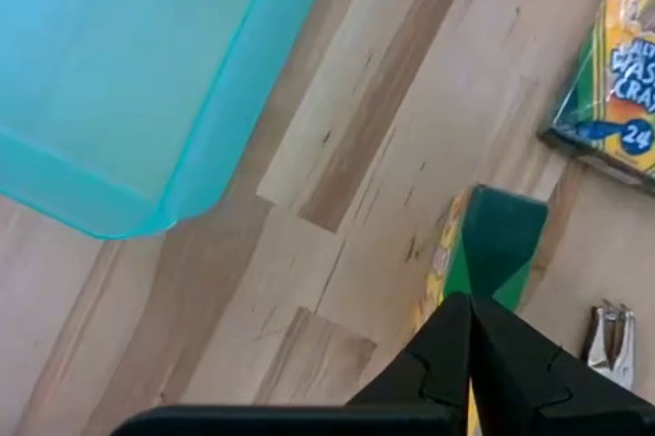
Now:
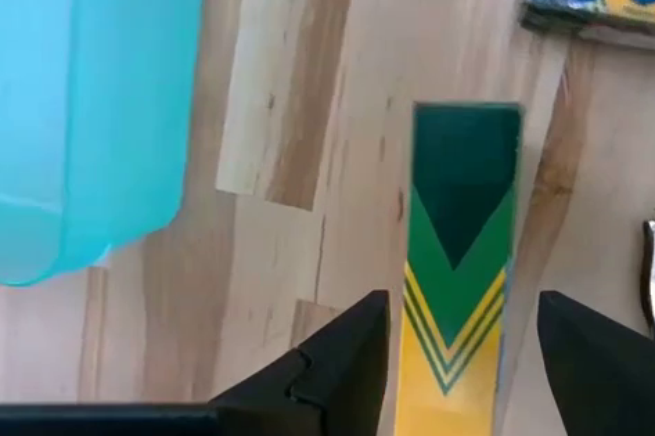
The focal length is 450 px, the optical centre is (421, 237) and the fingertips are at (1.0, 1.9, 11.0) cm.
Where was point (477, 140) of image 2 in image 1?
[515, 222]
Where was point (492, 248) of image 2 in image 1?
[506, 300]
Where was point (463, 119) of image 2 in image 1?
[509, 204]
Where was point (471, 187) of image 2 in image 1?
[502, 253]
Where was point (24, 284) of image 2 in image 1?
[106, 237]
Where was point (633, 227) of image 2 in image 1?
[584, 309]
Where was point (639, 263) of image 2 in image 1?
[582, 337]
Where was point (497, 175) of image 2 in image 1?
[522, 250]
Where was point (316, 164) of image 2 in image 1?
[351, 195]
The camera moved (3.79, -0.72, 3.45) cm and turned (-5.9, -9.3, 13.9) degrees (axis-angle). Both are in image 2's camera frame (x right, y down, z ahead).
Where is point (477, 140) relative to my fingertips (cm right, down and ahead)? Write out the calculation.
Match in image 1: (515, 222)
Lens distortion: small
Without the rotation = (515, 222) rotated by (5.9, 9.3, -13.9) degrees = (583, 141)
Parallax in x = 583 - 477 = 106 px
Pixels from centre = 583 - 421 = 162 px
Depth = (focal length · move right - pixels from centre · move ahead) / parallax = (450 · 3.79 - 162 · 3.45) / 106 = (1705.5 - 558.9) / 106 = 1146.6 / 106 = 10.8 cm
Right of the camera = (x - centre x) · depth / focal length = (477 - 421) · 10.8 / 450 = 1.3 cm
Down from the camera = (y - centre y) · depth / focal length = (140 - 237) · 10.8 / 450 = -2.3 cm
From the fingertips = (right, down, depth) - fingertips = (1.3, -2.3, 10.8) - (1.0, 1.9, 11.0) = (0.3, -4.2, -0.2) cm
Between the fingers? no
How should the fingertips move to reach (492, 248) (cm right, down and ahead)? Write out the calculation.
Match in image 1: (506, 300)
Lens distortion: small
Without the rotation = (506, 300) rotated by (5.9, 9.3, -13.9) degrees = (591, 223)
Parallax in x = 591 - 492 = 99 px
Pixels from centre = 591 - 421 = 170 px
Depth = (focal length · move right - pixels from centre · move ahead) / parallax = (450 · 3.79 - 170 · 3.45) / 99 = (1705.5 - 586.5) / 99 = 1119 / 99 = 11.3 cm
Right of the camera = (x - centre x) · depth / focal length = (492 - 421) · 11.3 / 450 = 1.8 cm
Down from the camera = (y - centre y) · depth / focal length = (248 - 237) · 11.3 / 450 = 0.3 cm
From the fingertips = (right, down, depth) - fingertips = (1.8, 0.3, 11.3) - (1.0, 1.9, 11.0) = (0.8, -1.6, 0.3) cm
Between the fingers? maybe
